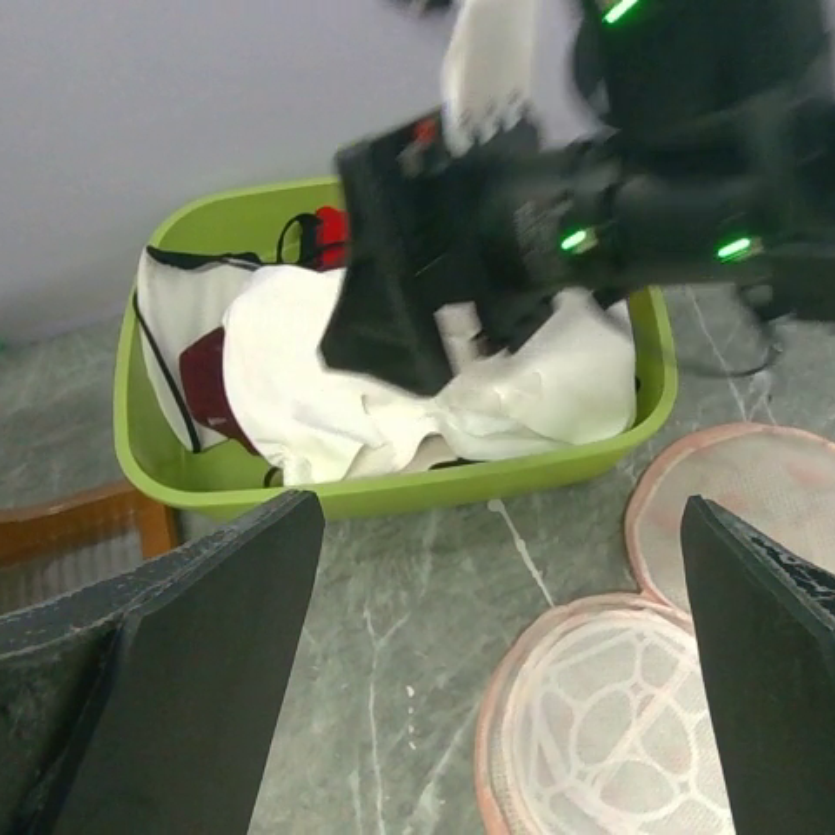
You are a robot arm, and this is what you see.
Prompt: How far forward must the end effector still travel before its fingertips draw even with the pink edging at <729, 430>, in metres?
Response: Approx. 0.265 metres

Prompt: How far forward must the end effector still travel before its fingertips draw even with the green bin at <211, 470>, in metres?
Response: Approx. 0.216 metres

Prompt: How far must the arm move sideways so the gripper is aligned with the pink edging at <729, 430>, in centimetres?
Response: 15.0 centimetres to the right

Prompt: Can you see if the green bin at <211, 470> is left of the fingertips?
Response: Yes

